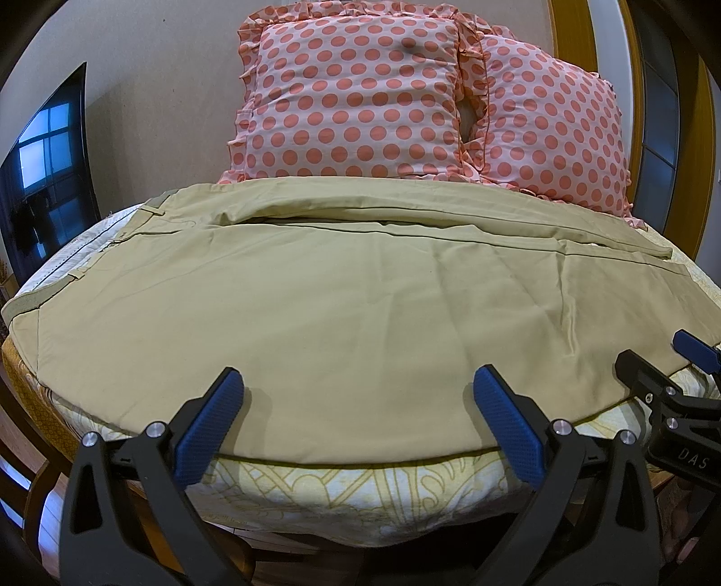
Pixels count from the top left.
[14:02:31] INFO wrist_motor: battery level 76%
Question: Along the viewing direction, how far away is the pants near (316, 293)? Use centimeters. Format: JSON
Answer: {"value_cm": 17}

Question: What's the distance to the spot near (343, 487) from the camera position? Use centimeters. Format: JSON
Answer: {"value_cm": 8}

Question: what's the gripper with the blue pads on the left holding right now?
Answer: nothing, it's open and empty

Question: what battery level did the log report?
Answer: the log reported a battery level of 76%.

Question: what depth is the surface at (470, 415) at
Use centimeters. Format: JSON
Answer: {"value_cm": 10}

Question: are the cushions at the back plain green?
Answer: no, they're pale pink with darker pinkish-red dots.

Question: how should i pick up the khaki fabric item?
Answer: pinch an edge and lift gently

